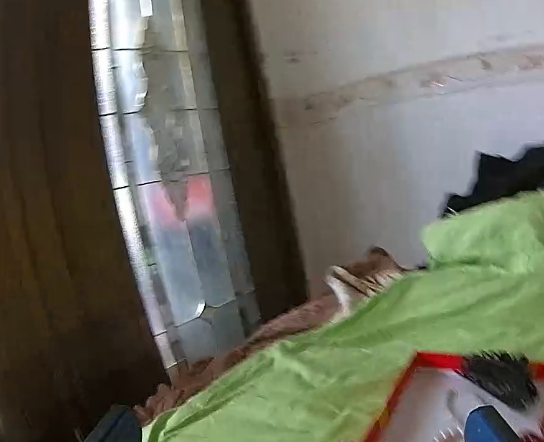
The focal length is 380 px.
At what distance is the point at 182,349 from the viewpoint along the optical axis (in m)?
0.939

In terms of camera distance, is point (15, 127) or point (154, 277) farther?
point (154, 277)

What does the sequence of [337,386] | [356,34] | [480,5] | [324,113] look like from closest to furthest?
1. [337,386]
2. [480,5]
3. [356,34]
4. [324,113]

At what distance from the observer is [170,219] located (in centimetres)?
96.7

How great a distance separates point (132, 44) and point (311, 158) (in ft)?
2.267

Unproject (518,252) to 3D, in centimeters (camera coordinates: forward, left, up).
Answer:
(62.4, -46.8, -4.1)

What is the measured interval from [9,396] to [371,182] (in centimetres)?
112.5

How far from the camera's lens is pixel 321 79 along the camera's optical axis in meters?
1.211

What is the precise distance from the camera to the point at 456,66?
918 millimetres

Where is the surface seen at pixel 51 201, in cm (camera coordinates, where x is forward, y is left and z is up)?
(72.8, 47.2, 6.3)

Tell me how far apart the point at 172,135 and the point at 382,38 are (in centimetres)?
67.2

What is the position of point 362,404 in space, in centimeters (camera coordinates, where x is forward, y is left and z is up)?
(37.1, -9.7, -19.6)

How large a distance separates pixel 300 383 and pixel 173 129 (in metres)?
0.775

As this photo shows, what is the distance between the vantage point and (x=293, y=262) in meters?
1.282

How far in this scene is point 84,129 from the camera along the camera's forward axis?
795 millimetres

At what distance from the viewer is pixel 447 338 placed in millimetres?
491

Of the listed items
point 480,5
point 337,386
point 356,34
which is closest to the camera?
point 337,386

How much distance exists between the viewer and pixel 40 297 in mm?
686

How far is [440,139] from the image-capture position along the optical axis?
0.992 metres

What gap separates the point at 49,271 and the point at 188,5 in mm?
859

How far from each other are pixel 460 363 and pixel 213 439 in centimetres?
29.1

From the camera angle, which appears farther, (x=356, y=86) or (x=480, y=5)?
(x=356, y=86)
